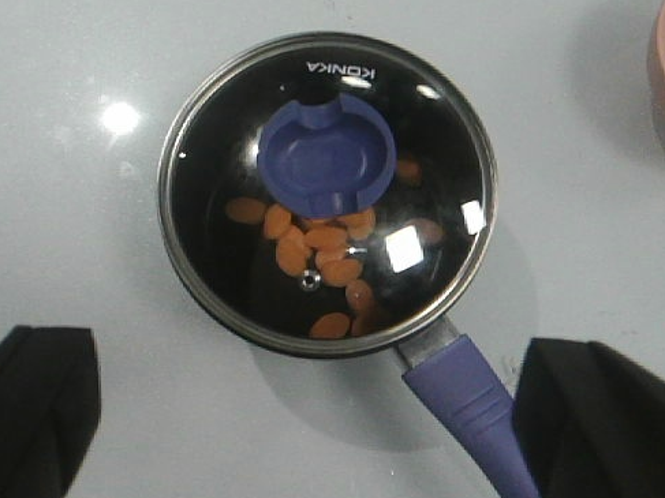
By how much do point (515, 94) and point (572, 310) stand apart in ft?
0.48

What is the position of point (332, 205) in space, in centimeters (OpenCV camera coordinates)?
(0.0, -1.9, 29.2)

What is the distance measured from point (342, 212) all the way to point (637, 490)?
0.693ft

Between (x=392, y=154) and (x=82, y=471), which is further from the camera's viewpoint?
(x=82, y=471)

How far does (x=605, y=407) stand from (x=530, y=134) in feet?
1.19

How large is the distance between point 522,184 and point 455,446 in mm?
169

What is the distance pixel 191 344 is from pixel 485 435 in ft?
0.61

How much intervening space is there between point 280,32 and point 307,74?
114 millimetres

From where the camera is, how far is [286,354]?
12.82 inches

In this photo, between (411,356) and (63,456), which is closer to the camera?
(63,456)

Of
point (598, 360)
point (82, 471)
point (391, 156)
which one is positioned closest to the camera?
point (598, 360)

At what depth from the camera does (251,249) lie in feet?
1.32

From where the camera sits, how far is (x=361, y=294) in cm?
39.7

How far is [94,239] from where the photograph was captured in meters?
0.43

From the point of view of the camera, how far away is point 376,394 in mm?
408

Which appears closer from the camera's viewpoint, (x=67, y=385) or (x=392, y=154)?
(x=67, y=385)

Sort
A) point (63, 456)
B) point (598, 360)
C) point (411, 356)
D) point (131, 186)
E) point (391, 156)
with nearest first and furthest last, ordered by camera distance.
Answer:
point (63, 456) < point (598, 360) < point (391, 156) < point (411, 356) < point (131, 186)

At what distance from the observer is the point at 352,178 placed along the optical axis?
11.66 inches

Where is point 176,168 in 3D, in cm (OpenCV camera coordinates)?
(-8.1, -4.2, 34.6)

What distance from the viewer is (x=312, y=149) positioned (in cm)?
29.8

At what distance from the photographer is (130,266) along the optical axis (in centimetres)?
42.2

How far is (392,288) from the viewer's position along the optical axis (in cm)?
39.0

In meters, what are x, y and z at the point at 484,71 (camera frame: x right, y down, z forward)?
(0.102, -0.120, 0.454)
